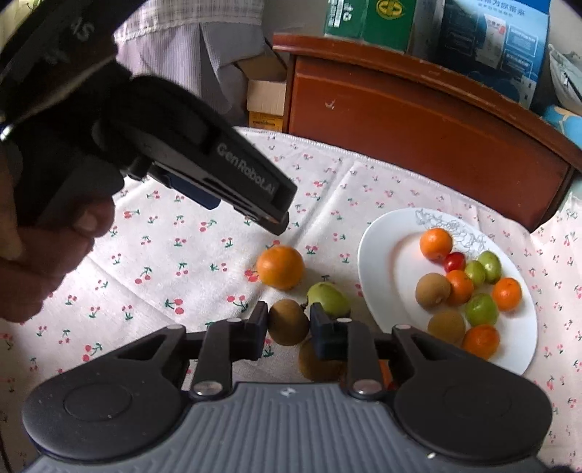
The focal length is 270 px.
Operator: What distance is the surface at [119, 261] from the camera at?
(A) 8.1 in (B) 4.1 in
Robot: A
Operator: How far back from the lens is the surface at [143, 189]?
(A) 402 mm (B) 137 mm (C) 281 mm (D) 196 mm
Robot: C
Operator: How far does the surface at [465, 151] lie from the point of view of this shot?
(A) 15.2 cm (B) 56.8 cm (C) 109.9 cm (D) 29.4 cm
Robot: D
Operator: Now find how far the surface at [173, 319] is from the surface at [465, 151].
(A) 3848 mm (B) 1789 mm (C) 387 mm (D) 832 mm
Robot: C
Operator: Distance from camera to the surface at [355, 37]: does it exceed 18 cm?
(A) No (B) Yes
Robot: B
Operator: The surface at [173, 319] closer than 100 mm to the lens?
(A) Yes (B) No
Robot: B
